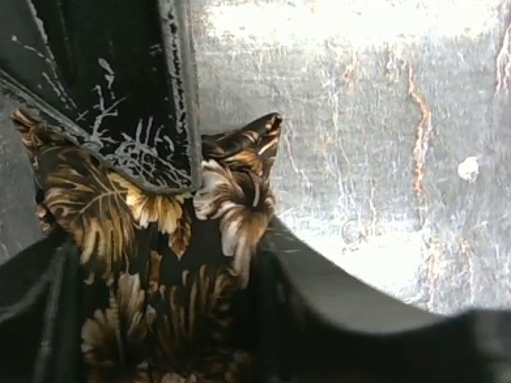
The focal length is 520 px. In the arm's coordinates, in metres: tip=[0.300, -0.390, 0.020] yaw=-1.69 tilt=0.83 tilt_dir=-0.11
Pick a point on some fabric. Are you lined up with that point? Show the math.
Fabric: at (165, 259)
Spot straight below the gripper: (174, 207)
Gap right in the picture ≈ -0.001 m
Gap up in the picture ≈ -0.005 m
Picture right, in the arm's axes = (cos(yaw), sin(yaw)) = (cos(-1.69), sin(-1.69)) = (-0.119, -0.993)
Picture up, in the arm's axes = (-sin(yaw), cos(yaw)) = (0.993, -0.119)
Move = gap right * picture right + gap up * picture up = -0.001 * (-0.119, -0.993) + (-0.005) * (0.993, -0.119) = (-0.005, 0.002) m
Target = tip + move = (0.300, -0.390) + (-0.005, 0.002) = (0.295, -0.388) m
Distance to move = sqrt((-0.005)^2 + 0.002^2) = 0.005 m
Lined up (within 0.02 m)? 0.005 < 0.02, so yes
